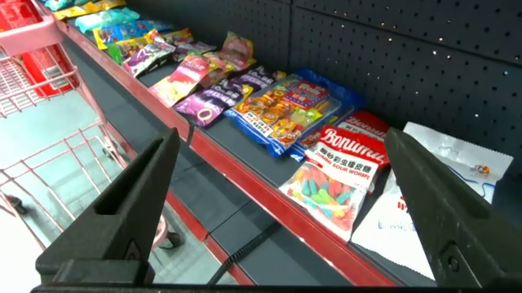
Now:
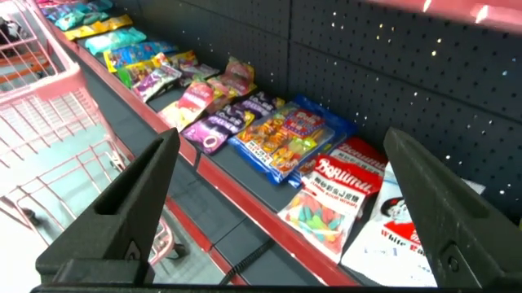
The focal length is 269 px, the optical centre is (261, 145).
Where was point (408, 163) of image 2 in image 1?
on the gripper
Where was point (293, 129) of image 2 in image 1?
[295, 100]
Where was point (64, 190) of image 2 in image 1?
[53, 176]
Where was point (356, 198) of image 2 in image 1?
[368, 169]
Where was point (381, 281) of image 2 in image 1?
[395, 260]
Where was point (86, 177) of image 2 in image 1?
[76, 163]
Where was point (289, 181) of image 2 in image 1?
[292, 156]
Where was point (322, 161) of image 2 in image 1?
[328, 132]
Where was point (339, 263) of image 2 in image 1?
[349, 241]
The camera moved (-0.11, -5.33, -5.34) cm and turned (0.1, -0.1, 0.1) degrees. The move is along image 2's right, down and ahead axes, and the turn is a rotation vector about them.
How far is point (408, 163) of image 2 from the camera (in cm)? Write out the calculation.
Match in image 1: it moves with the camera, so can't triangulate
Depth ≈ 10.7 cm
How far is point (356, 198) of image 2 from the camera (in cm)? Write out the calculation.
Match in image 1: (368, 169)
Lens distortion: small
Without the rotation = (368, 169) rotated by (-0.1, 0.1, -0.1) degrees = (369, 169)
Shift in y = 169 − 198 = -29 px
Pixels from centre = 169 − 145 = 24 px
Depth = (focal length × move down − pixels from centre × move ahead) / shift = (269 × (-5.33) − 24 × (-5.34)) / (-29) = (-1433.77 − (-128.16)) / (-29) = -1305.61 / (-29) = 45.0 cm
